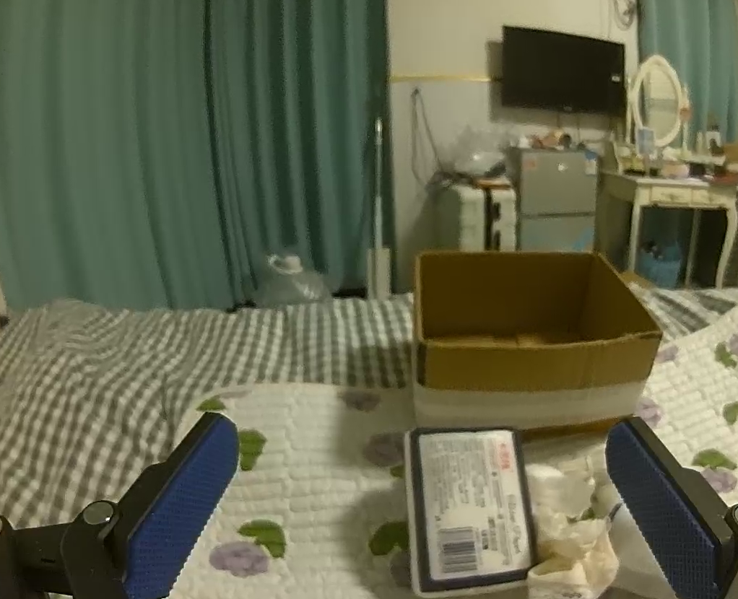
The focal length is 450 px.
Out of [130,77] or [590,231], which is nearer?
[130,77]

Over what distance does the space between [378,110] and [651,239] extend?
5.540 feet

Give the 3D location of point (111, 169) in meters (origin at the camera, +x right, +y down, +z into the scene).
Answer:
(-0.862, -0.418, 1.246)

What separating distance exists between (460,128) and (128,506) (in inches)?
91.15

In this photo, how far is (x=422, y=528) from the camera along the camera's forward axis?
0.869 feet

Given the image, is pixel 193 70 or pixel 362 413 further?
pixel 193 70

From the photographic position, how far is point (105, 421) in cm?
41.6

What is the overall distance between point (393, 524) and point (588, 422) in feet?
0.668

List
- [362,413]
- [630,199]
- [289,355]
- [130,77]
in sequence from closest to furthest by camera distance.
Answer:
[362,413] < [289,355] < [130,77] < [630,199]

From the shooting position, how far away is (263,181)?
229.4 cm

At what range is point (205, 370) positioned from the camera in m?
0.552

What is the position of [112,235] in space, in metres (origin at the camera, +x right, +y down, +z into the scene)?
(-0.853, -0.203, 1.281)

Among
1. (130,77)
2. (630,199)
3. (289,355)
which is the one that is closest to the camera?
(289,355)

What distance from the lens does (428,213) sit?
230.1 cm

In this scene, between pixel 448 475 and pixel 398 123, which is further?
pixel 398 123

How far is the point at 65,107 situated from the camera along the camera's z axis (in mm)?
946

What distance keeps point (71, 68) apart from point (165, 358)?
99.8 cm

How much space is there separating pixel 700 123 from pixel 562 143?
1.044 meters

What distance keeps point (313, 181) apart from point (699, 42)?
2463 millimetres

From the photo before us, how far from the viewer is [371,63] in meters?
2.101

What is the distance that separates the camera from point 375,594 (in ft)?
0.889

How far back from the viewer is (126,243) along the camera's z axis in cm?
136.5

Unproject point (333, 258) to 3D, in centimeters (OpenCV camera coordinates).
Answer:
(-19.7, -22.6, 242.8)
